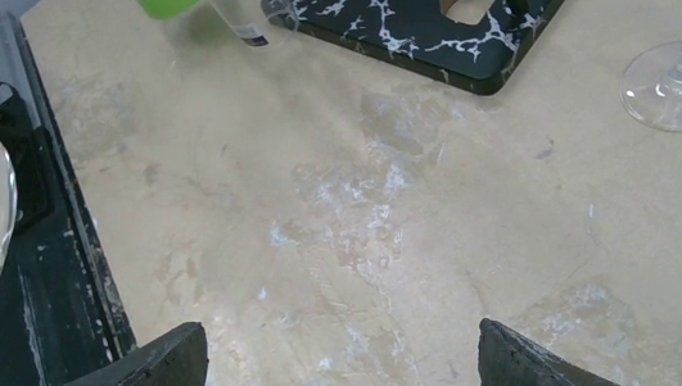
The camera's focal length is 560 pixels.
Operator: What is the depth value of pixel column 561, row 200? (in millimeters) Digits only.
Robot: 369
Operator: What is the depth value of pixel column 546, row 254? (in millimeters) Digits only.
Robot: 355
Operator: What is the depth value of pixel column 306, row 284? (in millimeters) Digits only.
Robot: 407
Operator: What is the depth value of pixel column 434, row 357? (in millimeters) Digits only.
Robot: 347
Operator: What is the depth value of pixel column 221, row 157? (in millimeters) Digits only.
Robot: 500
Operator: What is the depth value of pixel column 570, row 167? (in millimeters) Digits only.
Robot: 379
